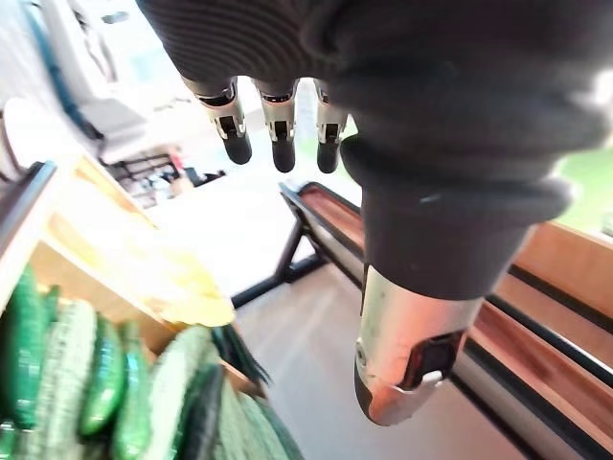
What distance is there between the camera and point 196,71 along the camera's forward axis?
7.8 centimetres

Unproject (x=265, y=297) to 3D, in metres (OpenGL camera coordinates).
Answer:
(-0.138, -0.164, -0.805)

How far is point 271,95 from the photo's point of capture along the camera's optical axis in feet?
0.44

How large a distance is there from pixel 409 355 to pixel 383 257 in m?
0.04

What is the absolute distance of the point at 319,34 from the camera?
51mm

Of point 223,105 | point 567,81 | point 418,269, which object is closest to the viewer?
point 567,81

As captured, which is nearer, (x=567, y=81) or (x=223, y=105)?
(x=567, y=81)

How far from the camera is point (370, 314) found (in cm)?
8.8

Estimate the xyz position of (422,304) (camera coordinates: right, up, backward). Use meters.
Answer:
(0.027, -0.016, -0.072)

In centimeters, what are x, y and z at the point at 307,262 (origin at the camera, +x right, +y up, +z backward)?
(-2.2, -7.1, -88.8)

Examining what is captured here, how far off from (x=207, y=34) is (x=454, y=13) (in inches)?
2.05

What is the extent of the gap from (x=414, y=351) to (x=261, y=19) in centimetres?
9.1

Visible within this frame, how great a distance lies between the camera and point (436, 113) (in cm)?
4.4

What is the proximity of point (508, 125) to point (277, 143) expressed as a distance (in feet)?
0.51

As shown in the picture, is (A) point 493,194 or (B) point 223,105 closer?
(A) point 493,194

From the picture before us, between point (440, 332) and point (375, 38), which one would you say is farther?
point (440, 332)

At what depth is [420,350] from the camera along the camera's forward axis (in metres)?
0.08

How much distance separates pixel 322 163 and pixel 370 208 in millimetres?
130

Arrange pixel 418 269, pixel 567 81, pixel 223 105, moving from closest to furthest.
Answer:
pixel 567 81
pixel 418 269
pixel 223 105

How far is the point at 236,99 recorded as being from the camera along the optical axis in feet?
0.47

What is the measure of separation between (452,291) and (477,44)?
48 millimetres

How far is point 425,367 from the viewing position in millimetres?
90

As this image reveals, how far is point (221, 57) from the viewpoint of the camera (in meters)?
0.07
